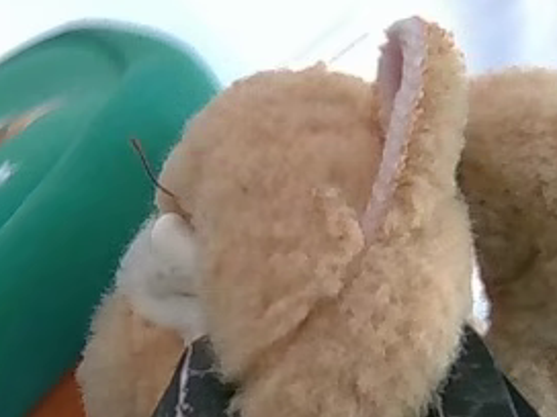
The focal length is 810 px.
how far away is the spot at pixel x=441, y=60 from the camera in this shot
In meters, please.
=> approximately 0.088m
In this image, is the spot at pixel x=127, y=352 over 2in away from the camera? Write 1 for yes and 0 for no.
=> 1
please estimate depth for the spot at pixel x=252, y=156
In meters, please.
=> approximately 0.082m
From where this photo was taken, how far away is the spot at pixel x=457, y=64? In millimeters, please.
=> approximately 89mm
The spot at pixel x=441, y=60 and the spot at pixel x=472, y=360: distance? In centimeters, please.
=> approximately 3.3cm
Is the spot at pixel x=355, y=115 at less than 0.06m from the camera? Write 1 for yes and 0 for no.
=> 0
